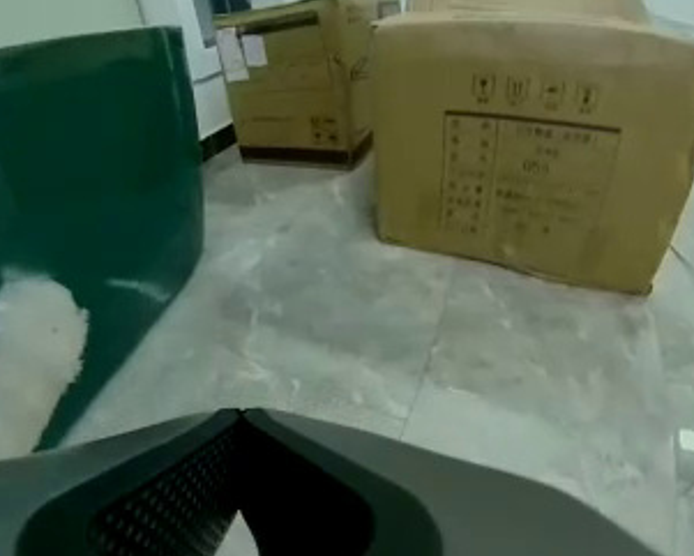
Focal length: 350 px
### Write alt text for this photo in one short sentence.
A gripper's view of cardboard boxes and a glossy green object on a shiny floor.

### What's the distance to the spot at pixel 423,104 from the camera position?
54.6cm

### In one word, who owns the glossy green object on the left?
Unknown

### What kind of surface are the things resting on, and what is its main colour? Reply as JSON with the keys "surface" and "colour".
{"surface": "tiled floor", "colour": "grey"}

### Length of the straight line joining the spot at pixel 423,104 and the point at 21,171?
58.3cm

